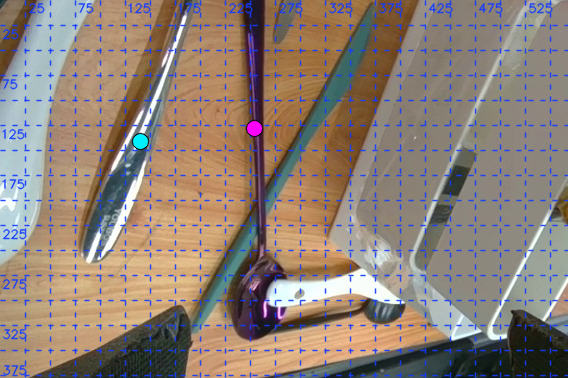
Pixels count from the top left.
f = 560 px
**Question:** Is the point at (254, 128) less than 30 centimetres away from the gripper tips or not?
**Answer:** Yes.

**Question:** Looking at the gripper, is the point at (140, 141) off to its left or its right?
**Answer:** Left.

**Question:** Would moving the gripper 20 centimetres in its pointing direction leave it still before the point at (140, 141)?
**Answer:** No.

